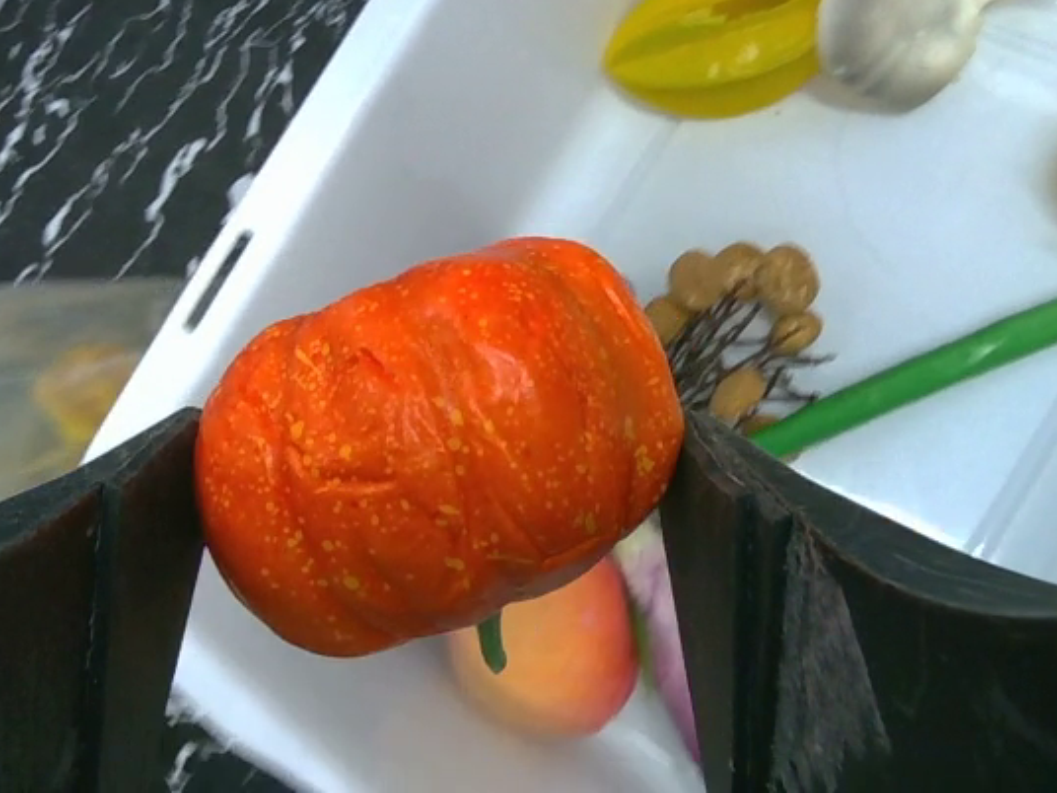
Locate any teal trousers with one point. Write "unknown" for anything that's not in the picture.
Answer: unknown
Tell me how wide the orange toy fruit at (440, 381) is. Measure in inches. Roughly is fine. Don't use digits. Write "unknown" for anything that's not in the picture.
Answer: two inches
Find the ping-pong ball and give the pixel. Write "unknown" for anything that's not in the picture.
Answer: unknown
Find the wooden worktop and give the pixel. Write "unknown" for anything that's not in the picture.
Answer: unknown
